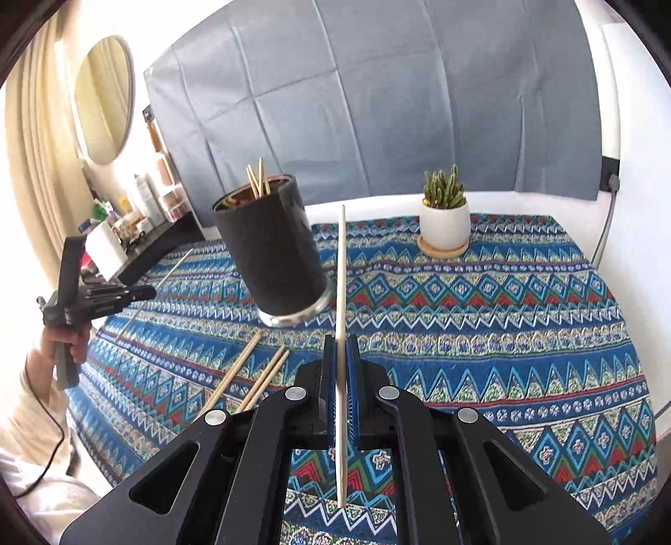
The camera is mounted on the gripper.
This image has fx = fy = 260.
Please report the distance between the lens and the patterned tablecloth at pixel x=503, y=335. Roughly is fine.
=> About 23 cm.
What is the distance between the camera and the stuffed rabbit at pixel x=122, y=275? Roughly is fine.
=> No stuffed rabbit visible.
